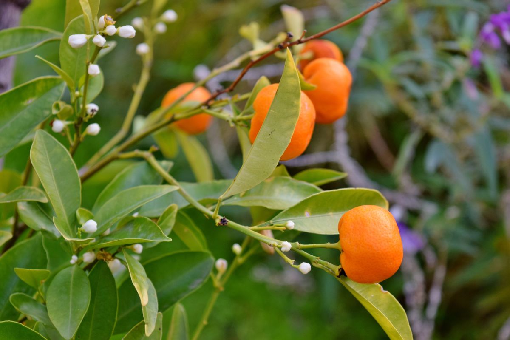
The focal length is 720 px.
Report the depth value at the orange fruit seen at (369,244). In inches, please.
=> 14.6
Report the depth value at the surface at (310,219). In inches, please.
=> 16.4
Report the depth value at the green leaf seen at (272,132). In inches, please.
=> 14.8
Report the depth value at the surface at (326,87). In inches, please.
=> 18.0
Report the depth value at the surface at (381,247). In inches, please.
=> 14.7
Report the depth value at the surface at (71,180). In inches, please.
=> 16.1
